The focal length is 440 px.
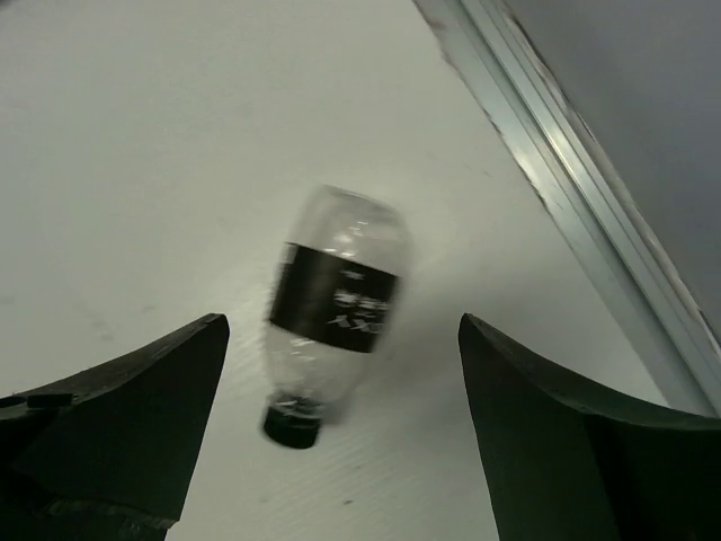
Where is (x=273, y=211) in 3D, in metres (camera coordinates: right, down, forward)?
(-0.053, -0.040, 0.269)

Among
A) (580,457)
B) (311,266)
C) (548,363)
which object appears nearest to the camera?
(580,457)

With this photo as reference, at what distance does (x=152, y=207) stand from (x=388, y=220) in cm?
15.4

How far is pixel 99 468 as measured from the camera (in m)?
0.080

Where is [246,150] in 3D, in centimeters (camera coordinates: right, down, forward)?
(-7.1, -7.8, 27.1)

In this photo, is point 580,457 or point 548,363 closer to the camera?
point 580,457

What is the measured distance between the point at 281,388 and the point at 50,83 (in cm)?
25.1

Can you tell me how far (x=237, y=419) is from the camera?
26.8 centimetres

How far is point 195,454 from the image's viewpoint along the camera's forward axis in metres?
0.126

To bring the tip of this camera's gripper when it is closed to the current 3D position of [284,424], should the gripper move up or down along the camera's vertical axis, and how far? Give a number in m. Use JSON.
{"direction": "down", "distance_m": 0.059}

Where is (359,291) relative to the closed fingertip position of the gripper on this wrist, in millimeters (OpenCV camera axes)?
(6, -10, 60)

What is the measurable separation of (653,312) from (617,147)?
100 mm

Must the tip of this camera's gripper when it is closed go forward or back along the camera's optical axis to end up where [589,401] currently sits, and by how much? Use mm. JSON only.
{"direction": "back", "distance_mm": 72}

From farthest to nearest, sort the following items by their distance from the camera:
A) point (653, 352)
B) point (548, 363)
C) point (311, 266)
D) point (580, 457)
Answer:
point (653, 352) → point (311, 266) → point (548, 363) → point (580, 457)

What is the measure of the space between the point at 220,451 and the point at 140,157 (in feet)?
0.624

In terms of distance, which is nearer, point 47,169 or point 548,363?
point 548,363

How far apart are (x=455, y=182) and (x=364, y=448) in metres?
0.167

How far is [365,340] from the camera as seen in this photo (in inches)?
8.55

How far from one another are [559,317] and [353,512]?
0.167 metres

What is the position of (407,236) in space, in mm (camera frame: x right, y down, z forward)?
(28, -24, 263)

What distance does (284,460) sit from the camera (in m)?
0.265

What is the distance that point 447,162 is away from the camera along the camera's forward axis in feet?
0.858

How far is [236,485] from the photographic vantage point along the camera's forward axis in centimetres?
26.7

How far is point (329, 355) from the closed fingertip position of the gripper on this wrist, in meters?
0.064

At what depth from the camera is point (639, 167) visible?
254mm

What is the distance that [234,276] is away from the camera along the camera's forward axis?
0.270m
